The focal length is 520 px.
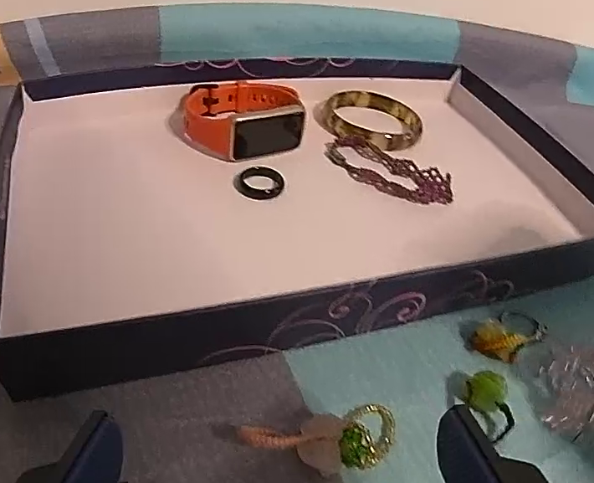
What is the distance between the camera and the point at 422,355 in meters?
0.185

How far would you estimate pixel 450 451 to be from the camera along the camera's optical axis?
0.345ft

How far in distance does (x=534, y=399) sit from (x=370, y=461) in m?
0.074

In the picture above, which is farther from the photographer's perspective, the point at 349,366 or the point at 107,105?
the point at 107,105

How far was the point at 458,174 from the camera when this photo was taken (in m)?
0.287

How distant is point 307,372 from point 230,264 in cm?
5.6

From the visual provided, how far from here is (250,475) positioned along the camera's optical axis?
0.141m

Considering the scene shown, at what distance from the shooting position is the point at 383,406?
0.166 meters

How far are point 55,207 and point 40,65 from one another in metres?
0.157

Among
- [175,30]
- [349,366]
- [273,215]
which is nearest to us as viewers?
[349,366]

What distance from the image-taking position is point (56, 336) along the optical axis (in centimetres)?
13.2

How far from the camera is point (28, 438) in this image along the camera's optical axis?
13.5cm

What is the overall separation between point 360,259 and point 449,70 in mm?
205

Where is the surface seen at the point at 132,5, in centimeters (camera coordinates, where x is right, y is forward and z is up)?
(-11.6, 32.9, 17.1)

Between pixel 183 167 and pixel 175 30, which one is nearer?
pixel 183 167

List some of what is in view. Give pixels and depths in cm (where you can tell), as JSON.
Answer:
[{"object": "purple chain", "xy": [392, 171]}, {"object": "dark blue tray", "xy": [191, 339], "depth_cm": 15.4}, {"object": "orange watch", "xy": [245, 121], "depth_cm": 24.6}, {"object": "green ring", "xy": [485, 393]}, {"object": "clear bead bracelet", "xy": [581, 388]}, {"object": "gold-green ring", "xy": [363, 439]}]

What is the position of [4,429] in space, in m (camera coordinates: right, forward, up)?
(-0.092, 0.135, -0.058)

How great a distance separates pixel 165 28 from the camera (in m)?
0.328
